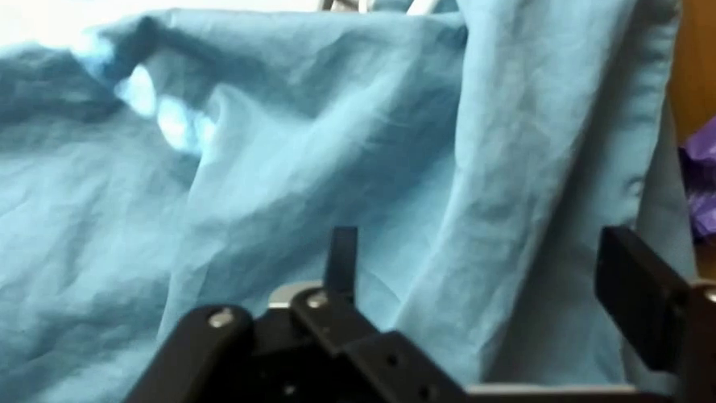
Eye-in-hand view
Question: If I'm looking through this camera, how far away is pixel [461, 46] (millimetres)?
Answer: Approximately 188 mm.

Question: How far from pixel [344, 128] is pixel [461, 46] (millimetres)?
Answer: Around 46 mm, point to point.

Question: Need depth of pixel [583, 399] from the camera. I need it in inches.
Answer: Looks like 3.7 in.

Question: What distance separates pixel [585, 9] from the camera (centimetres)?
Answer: Around 17.2 cm.

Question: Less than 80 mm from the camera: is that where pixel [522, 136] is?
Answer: no

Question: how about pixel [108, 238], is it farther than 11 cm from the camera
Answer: yes

